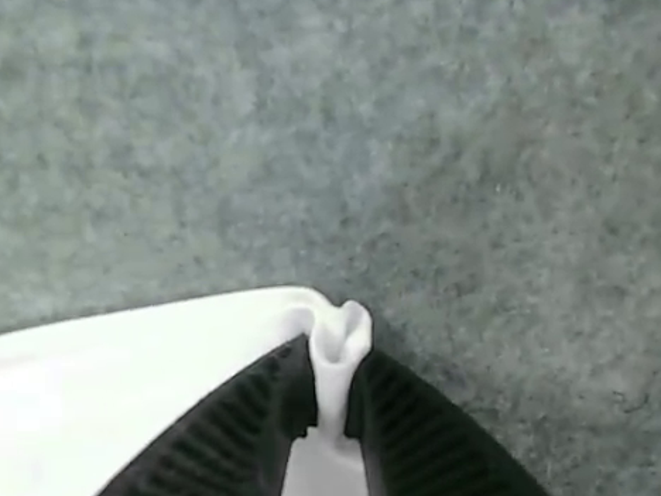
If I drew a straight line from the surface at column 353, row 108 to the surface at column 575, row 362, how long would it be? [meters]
0.06 meters
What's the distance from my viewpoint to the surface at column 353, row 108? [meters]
0.10 meters
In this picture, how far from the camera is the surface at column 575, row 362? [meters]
0.12 meters
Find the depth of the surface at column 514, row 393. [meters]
0.12 meters
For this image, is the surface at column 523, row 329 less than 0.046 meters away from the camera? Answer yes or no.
no
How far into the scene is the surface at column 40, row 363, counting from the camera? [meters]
0.12 meters
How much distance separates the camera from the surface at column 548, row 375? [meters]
0.12 meters
